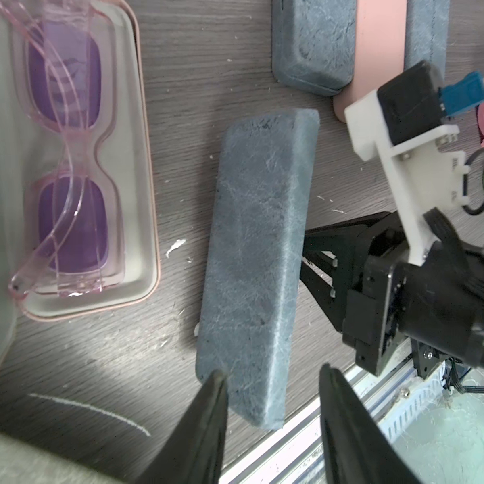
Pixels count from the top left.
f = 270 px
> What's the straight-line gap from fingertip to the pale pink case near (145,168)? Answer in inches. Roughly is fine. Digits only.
6
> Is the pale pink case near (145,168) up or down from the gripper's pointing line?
up
